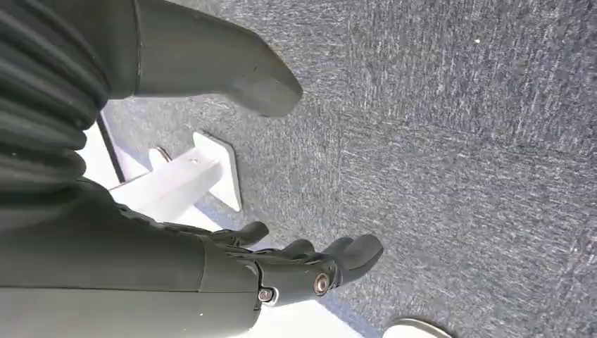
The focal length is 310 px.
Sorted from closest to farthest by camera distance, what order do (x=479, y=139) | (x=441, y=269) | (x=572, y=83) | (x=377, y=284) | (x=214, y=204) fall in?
(x=572, y=83), (x=479, y=139), (x=441, y=269), (x=377, y=284), (x=214, y=204)

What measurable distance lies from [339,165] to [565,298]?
613mm

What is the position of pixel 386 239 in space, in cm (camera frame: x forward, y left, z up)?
(93.7, -26.8, -21.1)

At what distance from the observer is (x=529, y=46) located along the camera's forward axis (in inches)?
20.33

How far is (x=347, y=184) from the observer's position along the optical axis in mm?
968

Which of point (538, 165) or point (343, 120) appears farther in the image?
point (343, 120)

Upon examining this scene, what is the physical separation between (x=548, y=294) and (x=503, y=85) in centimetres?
46.8

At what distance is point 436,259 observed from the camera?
2.726 feet

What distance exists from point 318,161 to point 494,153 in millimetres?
524

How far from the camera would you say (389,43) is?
694mm

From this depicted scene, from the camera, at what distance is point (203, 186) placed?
1383mm

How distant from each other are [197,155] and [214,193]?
0.923 feet

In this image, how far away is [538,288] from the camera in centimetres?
66.5

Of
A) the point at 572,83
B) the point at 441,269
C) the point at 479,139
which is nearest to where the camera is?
the point at 572,83

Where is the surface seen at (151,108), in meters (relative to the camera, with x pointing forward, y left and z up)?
(1.953, 0.953, 0.407)

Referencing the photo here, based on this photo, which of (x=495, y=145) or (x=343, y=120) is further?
(x=343, y=120)

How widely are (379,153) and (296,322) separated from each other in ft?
3.06

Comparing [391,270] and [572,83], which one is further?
[391,270]

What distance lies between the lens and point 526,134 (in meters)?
0.57

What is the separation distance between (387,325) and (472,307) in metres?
0.39

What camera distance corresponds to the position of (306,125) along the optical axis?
99.6cm

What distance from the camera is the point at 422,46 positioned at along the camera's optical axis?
25.35 inches

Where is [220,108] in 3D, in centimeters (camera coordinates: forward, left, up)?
(134.1, 34.8, 27.8)
